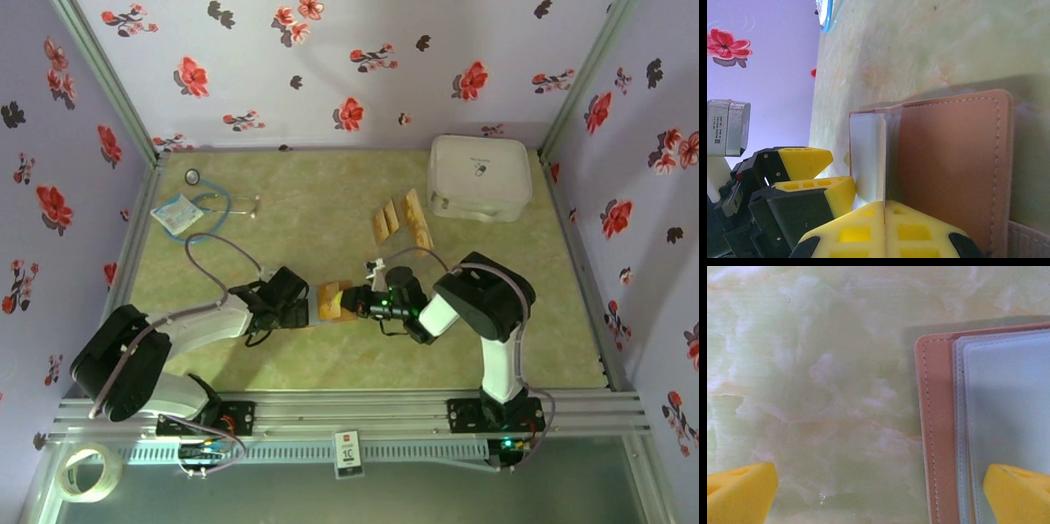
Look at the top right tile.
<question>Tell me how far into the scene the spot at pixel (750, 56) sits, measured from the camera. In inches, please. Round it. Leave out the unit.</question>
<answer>21</answer>
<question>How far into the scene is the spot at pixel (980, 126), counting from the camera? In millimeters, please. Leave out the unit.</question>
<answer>70</answer>
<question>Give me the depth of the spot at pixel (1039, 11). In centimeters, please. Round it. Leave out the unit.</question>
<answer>6</answer>
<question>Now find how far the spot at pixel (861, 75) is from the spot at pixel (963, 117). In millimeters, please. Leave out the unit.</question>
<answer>154</answer>
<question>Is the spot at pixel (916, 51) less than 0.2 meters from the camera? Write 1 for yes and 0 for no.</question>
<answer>1</answer>
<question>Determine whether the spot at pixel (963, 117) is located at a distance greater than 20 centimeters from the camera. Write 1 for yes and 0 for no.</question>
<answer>0</answer>
